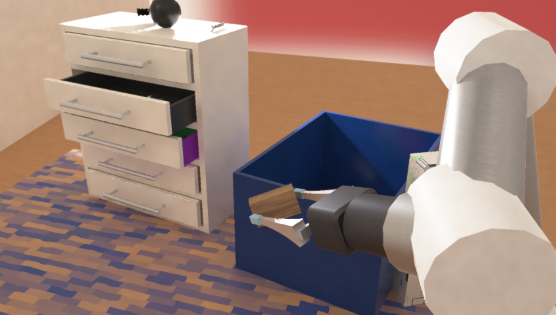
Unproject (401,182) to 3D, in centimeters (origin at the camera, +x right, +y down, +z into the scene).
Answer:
(29.9, 5.9, 120.6)

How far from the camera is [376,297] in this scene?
2.871ft

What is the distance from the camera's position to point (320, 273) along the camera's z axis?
0.920 metres

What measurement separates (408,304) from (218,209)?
469 millimetres

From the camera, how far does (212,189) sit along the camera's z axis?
1.113 metres

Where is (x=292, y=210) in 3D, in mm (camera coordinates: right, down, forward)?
(20, 74, 697)

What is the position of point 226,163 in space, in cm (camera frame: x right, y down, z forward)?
(-11.8, 1.4, 114.6)

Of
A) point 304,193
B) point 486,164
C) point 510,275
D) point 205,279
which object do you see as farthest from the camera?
point 205,279

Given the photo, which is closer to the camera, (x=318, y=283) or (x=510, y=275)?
(x=510, y=275)

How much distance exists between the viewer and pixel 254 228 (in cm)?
96.3

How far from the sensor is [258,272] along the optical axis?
3.291ft

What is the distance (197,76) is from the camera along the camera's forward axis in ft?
3.233

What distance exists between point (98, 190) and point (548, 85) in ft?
3.415

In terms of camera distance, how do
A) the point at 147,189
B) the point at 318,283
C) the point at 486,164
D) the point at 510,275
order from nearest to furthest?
the point at 510,275, the point at 486,164, the point at 318,283, the point at 147,189

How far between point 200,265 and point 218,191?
18.1cm

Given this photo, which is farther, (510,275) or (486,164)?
(486,164)

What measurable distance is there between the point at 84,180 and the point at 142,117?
48.9 centimetres

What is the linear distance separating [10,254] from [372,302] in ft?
2.494

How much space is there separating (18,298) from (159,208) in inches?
13.06

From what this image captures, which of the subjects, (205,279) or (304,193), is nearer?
(304,193)

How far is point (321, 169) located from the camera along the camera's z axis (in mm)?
1306

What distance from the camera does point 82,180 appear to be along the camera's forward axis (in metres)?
1.369

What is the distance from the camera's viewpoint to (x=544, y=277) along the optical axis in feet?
1.276
